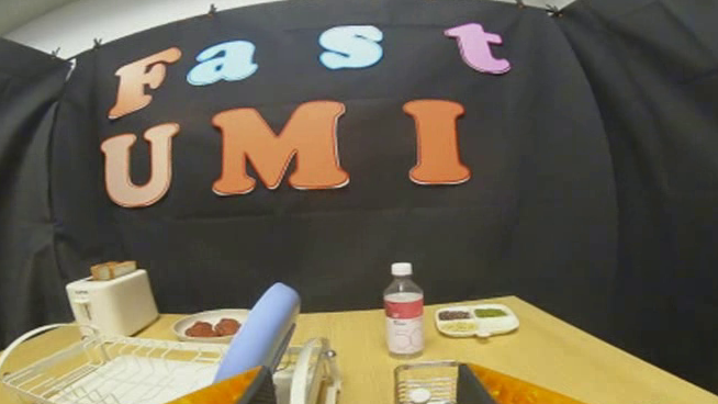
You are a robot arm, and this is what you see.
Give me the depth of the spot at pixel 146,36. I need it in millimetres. about 891 millimetres
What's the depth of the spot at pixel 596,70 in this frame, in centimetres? about 78.4 centimetres
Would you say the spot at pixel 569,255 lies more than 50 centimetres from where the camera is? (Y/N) Y
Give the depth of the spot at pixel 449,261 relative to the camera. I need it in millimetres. about 830 millimetres
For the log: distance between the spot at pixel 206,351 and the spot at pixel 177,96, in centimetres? about 60.0 centimetres
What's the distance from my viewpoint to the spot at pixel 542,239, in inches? about 32.3 inches
